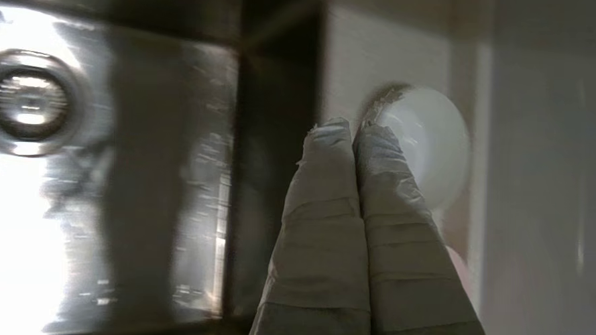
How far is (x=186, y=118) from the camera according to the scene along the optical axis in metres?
0.580

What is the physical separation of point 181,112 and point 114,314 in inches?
10.34

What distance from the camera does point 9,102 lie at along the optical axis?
49.3cm

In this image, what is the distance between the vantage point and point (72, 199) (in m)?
0.514

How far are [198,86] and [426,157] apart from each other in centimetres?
31.6

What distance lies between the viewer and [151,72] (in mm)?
563

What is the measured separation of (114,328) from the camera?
0.521m

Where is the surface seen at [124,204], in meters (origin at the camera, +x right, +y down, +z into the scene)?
(-0.214, 0.045, 0.539)

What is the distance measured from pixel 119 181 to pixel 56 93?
0.414 ft

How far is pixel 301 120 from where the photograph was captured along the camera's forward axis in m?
0.464

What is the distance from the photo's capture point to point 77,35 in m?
0.528

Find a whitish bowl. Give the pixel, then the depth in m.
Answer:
(432, 139), 0.472 m

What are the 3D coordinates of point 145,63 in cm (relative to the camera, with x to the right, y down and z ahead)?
(-19.7, -13.5, 56.1)

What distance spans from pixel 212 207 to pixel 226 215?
2.4 centimetres

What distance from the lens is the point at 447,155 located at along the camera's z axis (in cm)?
47.6
